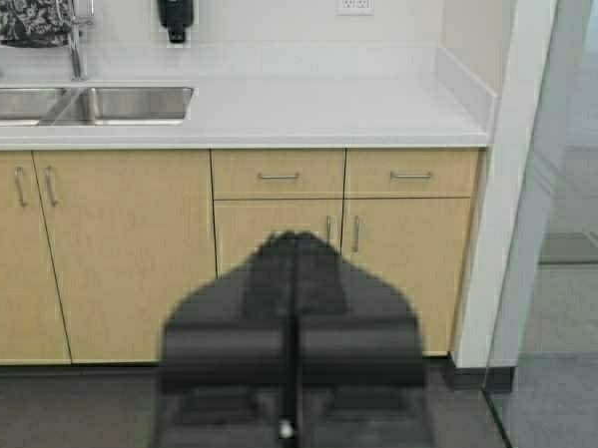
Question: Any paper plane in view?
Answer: no

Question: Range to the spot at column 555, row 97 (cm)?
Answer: 142

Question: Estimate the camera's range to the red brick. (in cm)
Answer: not visible

